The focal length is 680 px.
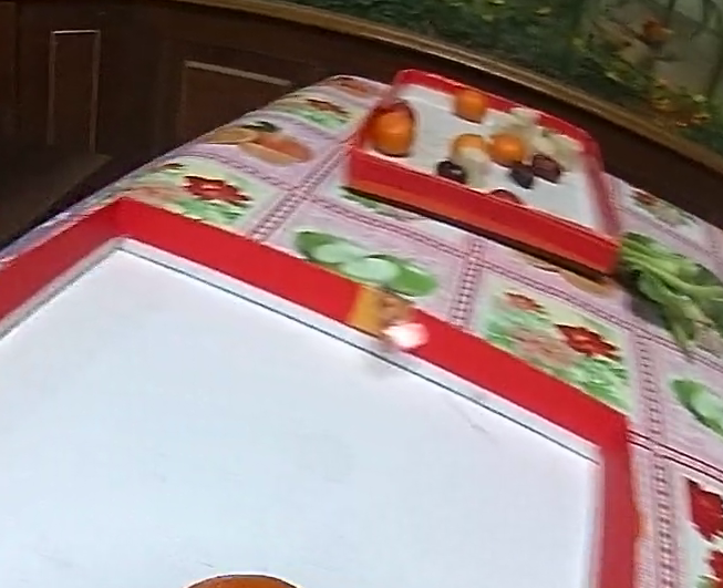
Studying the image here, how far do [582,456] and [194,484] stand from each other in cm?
18.0

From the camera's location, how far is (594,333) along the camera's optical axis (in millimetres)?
412

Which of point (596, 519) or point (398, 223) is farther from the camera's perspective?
point (398, 223)

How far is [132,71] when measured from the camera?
54.80 inches

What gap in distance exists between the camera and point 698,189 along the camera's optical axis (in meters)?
1.275

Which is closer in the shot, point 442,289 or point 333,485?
point 333,485

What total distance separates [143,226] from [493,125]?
1.519ft

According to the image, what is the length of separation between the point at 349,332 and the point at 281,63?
116.0 cm

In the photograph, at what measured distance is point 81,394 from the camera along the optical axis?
239mm

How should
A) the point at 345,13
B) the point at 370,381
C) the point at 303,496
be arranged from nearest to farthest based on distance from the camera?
the point at 303,496 → the point at 370,381 → the point at 345,13

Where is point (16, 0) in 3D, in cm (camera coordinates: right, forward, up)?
(-66.1, 119.8, 65.1)

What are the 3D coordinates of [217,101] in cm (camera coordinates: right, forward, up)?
(-29.0, 141.2, 42.3)

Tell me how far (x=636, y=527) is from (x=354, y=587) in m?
0.110

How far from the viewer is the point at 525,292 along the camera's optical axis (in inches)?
16.90

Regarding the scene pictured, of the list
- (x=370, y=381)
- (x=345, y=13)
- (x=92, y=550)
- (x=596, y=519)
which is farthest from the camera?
(x=345, y=13)

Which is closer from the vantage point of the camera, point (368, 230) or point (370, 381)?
point (370, 381)

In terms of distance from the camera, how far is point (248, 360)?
0.937ft

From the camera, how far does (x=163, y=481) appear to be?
21.7 centimetres

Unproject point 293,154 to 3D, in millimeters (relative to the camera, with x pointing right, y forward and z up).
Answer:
(-48, 510, 106)

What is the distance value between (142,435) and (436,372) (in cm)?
13.8

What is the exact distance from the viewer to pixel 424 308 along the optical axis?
1.234 feet

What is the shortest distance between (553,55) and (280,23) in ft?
1.789

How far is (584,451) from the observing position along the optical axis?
300 millimetres
